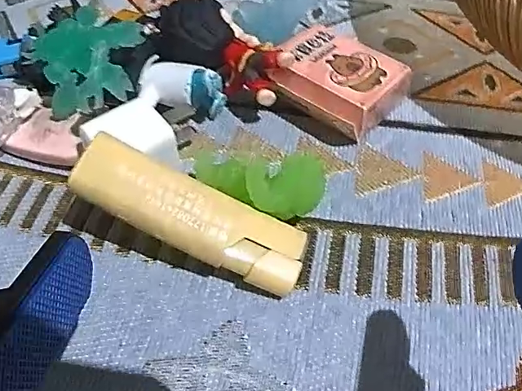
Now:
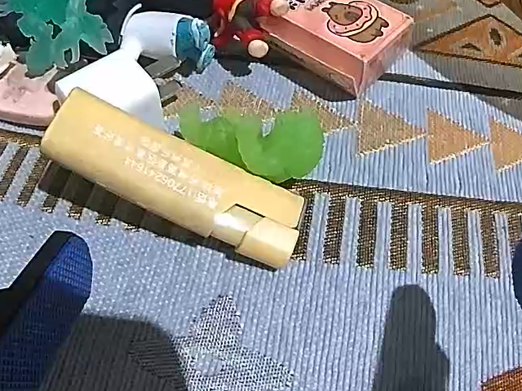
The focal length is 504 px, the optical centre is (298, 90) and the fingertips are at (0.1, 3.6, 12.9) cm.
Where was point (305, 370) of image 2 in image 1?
[306, 387]
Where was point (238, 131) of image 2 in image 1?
[247, 172]
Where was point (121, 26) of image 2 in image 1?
[140, 75]
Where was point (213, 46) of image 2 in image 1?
[224, 95]
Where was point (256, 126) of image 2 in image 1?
[264, 168]
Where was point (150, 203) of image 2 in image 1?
[166, 236]
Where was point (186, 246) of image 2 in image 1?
[198, 276]
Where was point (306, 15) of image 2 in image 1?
[310, 67]
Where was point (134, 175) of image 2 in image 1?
[152, 210]
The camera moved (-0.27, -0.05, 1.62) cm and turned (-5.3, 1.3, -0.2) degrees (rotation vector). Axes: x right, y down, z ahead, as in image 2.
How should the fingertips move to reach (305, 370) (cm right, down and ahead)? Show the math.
In image 1: (306, 387)
Lens distortion: too large to triangulate
Depth by eye: about 12.2 cm
Right of the camera: about 0.2 cm
Down from the camera: about 7.6 cm
From the fingertips = (right, down, depth) - fingertips = (0.2, 7.6, 12.2) - (0.1, 3.6, 12.9) = (0.1, 4.0, -0.7) cm
Would the fingertips close on that exact spot? no
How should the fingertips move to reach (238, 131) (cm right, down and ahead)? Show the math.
In image 1: (247, 172)
Lens distortion: small
Without the rotation = (247, 172) rotated by (5.3, -1.3, 0.2) degrees = (236, 125)
Parallax in y = 125 - 131 = -6 px, too small to triangulate
Depth by eye: about 15.5 cm
Right of the camera = (x - centre x) * depth / focal length = (238 - 298) * 15.5 / 504 = -1.8 cm
Down from the camera = (y - centre y) * depth / focal length = (131 - 90) * 15.5 / 504 = 1.3 cm
From the fingertips = (right, down, depth) - fingertips = (-1.8, 1.3, 15.5) - (0.1, 3.6, 12.9) = (-1.9, -2.3, 2.6) cm
Would the fingertips close on that exact spot? no
